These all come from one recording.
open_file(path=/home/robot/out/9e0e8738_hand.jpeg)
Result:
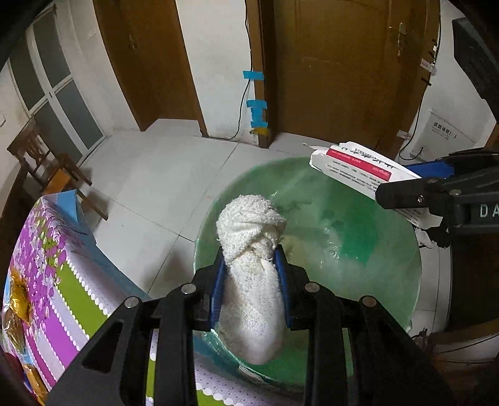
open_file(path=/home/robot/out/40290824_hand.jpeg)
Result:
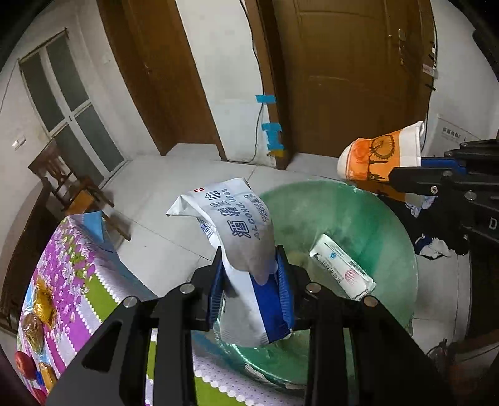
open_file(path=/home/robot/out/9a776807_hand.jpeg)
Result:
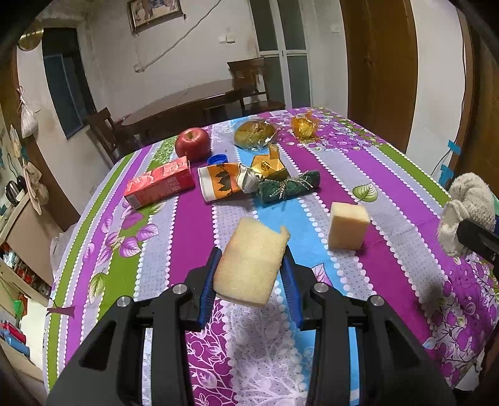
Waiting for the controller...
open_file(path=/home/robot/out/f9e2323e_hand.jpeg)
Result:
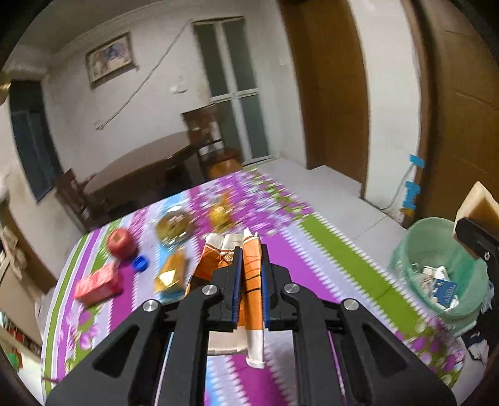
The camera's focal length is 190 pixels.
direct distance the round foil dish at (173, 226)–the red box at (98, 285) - 217 millimetres
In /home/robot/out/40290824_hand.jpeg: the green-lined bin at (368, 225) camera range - 243 millimetres
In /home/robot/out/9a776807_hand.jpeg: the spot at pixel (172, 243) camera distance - 239 millimetres
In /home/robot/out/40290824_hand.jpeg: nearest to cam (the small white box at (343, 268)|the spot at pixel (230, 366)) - the spot at pixel (230, 366)
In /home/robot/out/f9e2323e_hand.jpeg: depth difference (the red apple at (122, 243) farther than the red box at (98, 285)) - 86 millimetres
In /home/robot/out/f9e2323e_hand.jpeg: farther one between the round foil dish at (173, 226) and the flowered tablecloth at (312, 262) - the round foil dish
